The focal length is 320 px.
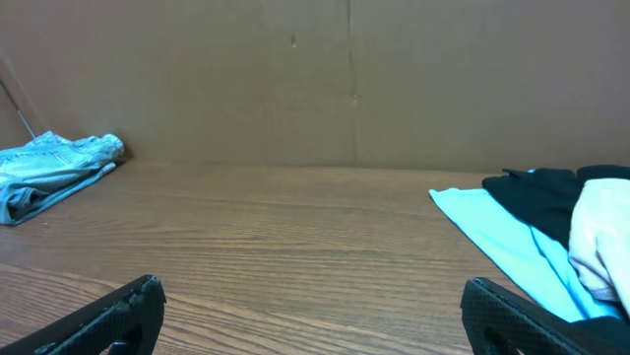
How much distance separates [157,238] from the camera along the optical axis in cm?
46.8

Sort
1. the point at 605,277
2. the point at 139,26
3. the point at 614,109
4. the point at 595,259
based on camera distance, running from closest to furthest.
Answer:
the point at 605,277
the point at 595,259
the point at 614,109
the point at 139,26

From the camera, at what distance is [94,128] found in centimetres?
78.6

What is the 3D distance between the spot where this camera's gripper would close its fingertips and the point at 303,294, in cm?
27.0

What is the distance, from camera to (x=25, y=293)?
38.1 centimetres

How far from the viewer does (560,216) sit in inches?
15.86

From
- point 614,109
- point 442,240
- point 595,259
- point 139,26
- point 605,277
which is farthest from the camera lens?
point 139,26

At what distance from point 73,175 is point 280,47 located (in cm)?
49.2

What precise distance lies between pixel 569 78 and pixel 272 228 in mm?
509

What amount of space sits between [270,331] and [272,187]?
0.314 meters

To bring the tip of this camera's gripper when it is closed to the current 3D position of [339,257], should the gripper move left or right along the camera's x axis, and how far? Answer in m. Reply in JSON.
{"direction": "right", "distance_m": 0.034}

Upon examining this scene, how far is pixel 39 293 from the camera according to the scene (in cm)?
37.9

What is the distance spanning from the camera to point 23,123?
83.7cm

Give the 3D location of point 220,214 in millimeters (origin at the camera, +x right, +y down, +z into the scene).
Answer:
(-149, 62, 518)

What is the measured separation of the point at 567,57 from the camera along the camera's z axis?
1.563 feet

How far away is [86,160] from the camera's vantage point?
0.679 m

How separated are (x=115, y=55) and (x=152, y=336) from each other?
74.6 centimetres

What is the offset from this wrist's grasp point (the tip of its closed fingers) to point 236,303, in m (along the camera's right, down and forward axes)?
(-0.081, 0.102, 0.249)

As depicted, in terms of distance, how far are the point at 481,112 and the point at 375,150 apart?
7.63 inches

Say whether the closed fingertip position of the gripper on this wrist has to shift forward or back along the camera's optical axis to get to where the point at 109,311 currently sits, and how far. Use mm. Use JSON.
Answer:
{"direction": "back", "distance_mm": 23}

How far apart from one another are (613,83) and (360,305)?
1.670 ft

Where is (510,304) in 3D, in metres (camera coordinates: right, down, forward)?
(0.046, 0.030, 0.073)

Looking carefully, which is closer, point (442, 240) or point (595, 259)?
point (595, 259)

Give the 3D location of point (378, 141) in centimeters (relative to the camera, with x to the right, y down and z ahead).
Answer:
(12.7, -6.6, 61.4)

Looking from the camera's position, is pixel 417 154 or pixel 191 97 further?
pixel 191 97

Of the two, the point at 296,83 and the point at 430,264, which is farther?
the point at 296,83

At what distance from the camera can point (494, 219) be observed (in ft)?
1.437
